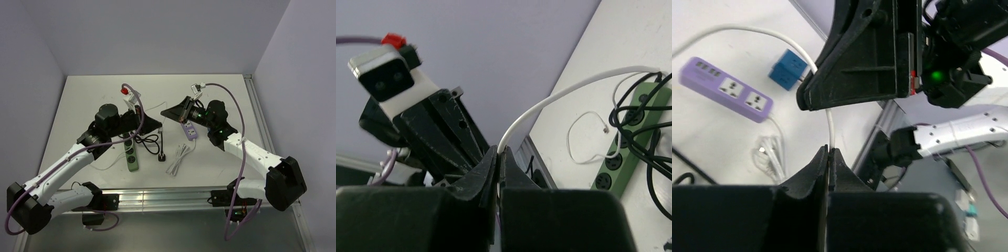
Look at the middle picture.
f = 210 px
Is the spot at pixel <625, 92> at less than 300 millimetres from the camera? Answer yes or no.
Answer: no
Looking at this photo, what's the depth of the spot at pixel <466, 166>?
Answer: 180 millimetres
The spot at pixel <532, 134> — depth?
Answer: 802 millimetres
Estimate the camera's range to the spot at pixel <382, 17>.
Answer: 596 millimetres
Estimate how far from the lens the spot at pixel <632, 10> is.
Answer: 511 millimetres
Is the spot at pixel <662, 199> more than 200 millimetres from where the picture was taken? Answer yes or no.
Answer: yes
Quick one: depth of the spot at pixel <482, 239>?
Answer: 69 millimetres
